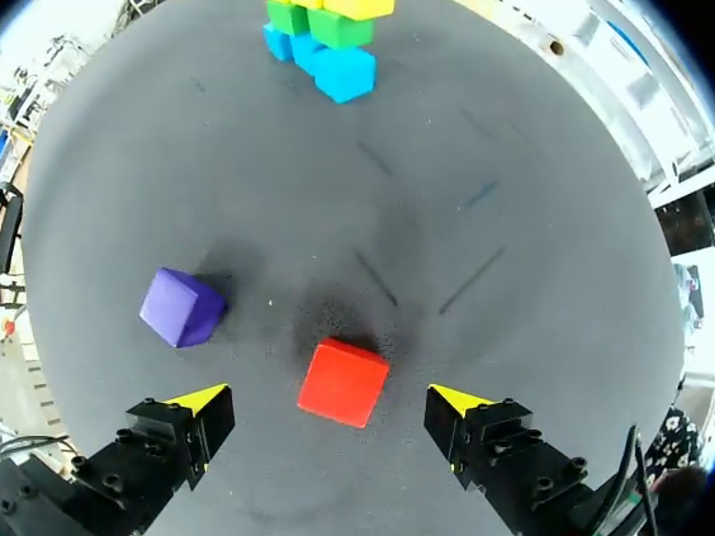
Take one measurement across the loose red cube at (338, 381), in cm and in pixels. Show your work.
Actual span ≈ 3.0 cm
Edges: (308, 371), (380, 395)
Span in the image = sqrt((380 - 308)^2 + (395 - 371)^2) = 76 px
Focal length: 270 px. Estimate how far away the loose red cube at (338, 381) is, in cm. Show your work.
Depth = focal length * actual span / span in the image = 270 * 3.0 / 76 = 10.7 cm
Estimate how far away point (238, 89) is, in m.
0.151
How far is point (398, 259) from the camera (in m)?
0.135
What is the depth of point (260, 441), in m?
0.131
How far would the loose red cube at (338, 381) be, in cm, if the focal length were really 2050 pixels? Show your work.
Depth = focal length * actual span / span in the image = 2050 * 3.0 / 76 = 80.9 cm
